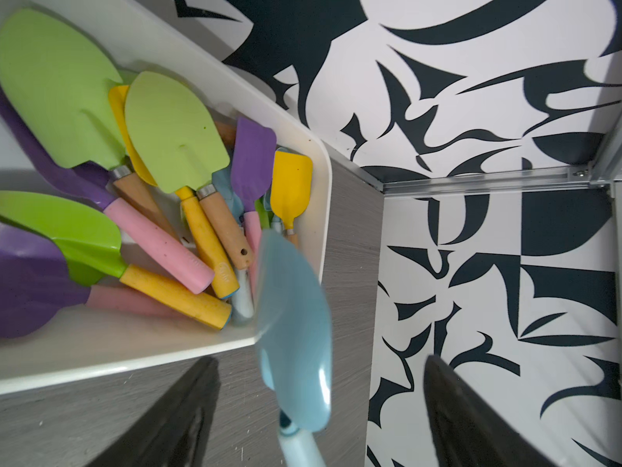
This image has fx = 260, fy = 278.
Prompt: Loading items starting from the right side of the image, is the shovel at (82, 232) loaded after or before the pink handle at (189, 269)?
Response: after

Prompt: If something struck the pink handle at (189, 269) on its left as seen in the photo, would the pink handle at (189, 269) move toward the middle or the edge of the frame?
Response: the middle

